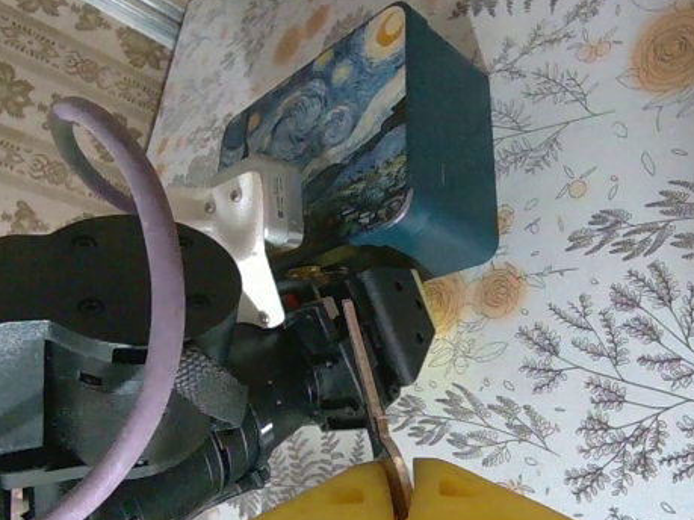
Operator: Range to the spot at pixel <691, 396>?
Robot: Approximately 0.220 metres.
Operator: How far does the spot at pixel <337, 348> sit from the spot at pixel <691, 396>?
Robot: That's roughly 0.144 metres.
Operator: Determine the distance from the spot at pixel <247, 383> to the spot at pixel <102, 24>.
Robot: Looks like 0.726 metres.
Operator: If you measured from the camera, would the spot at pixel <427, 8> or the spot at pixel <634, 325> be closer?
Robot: It's the spot at pixel <634, 325>.
